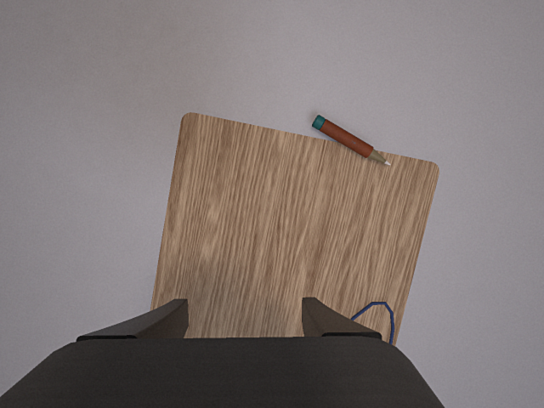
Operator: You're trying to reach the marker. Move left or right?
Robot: right
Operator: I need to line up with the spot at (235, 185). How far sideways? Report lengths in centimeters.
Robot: left: 2.2
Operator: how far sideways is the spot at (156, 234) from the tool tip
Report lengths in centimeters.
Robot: left: 10.1
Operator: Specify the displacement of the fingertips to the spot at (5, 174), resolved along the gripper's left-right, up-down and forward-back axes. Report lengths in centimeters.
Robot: left: 24.4, up: 6.3 and forward: 15.9
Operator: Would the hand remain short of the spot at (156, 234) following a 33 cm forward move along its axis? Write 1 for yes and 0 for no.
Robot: 0
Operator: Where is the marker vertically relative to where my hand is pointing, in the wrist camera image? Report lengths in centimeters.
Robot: up: 9.6
